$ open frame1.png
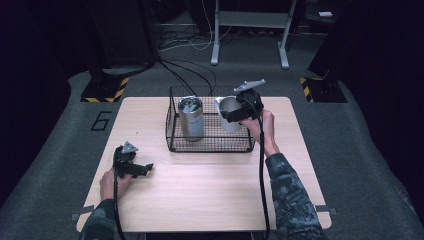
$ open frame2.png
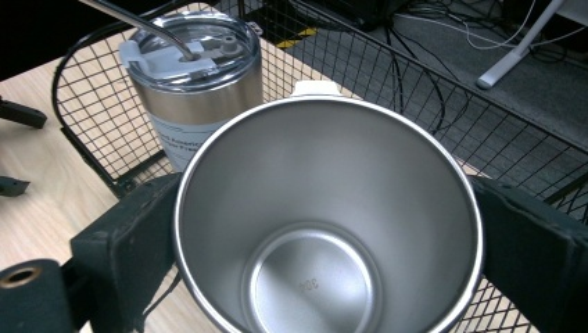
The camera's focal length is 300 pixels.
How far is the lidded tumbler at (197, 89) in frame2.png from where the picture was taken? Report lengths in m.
0.18 metres
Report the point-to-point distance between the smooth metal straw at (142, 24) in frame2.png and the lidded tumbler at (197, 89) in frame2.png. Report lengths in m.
0.05 metres
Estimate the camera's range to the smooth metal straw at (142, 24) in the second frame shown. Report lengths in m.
0.17 metres
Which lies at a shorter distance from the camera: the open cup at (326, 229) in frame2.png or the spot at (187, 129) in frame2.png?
the open cup at (326, 229) in frame2.png
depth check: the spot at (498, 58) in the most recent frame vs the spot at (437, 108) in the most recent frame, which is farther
the spot at (498, 58) in the most recent frame
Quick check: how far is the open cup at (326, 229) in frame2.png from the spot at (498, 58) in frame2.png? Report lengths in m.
1.90 metres
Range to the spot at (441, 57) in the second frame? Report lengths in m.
1.56 metres
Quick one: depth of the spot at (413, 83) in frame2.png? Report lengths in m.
1.43 metres
